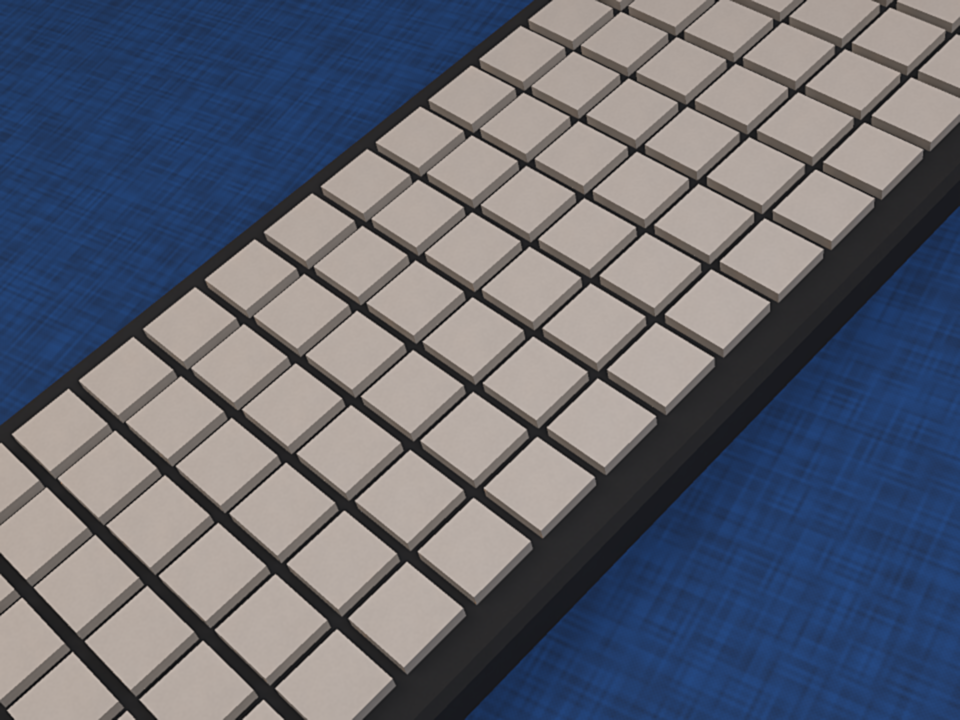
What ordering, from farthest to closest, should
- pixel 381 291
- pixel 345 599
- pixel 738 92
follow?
pixel 738 92, pixel 381 291, pixel 345 599

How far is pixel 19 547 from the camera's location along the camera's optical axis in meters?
0.292

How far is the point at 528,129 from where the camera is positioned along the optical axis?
0.345 meters

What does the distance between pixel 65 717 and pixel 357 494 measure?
2.81 inches

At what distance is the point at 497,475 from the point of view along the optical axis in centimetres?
28.3

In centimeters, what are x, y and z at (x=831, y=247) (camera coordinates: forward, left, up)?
(30.8, -7.8, 2.5)

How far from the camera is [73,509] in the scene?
30.0 cm

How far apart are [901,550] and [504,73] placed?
0.527 ft

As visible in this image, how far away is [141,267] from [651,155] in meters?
0.135

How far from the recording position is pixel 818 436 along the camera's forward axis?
29.6 centimetres

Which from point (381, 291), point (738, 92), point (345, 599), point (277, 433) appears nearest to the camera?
point (345, 599)

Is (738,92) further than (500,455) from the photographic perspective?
Yes

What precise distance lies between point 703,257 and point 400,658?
0.115 metres

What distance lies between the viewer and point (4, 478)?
0.999 feet

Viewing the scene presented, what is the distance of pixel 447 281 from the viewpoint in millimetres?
318

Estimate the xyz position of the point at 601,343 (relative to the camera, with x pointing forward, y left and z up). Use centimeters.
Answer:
(30.0, -2.6, 0.4)

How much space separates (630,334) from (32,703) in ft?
0.470

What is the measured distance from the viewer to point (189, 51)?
0.417 metres

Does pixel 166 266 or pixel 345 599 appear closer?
pixel 345 599

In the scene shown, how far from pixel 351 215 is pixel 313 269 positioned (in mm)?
19

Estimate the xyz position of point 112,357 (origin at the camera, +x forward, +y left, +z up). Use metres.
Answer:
(0.321, 0.085, 0.001)

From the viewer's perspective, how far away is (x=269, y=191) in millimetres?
373

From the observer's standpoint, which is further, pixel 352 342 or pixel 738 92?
pixel 738 92
